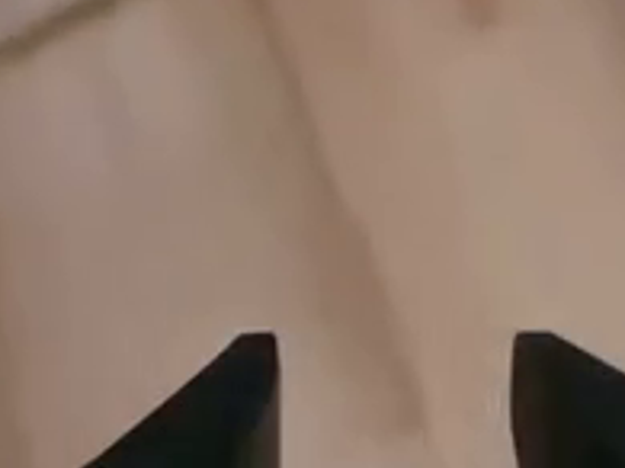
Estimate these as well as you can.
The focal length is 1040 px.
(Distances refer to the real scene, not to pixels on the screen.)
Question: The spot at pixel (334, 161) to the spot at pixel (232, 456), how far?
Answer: approximately 0.308 m

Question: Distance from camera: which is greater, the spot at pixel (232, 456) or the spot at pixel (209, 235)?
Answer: the spot at pixel (209, 235)

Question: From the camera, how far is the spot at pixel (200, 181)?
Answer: approximately 0.383 m

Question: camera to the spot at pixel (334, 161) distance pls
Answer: approximately 0.380 m

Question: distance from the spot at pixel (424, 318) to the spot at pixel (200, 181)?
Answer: approximately 0.098 m

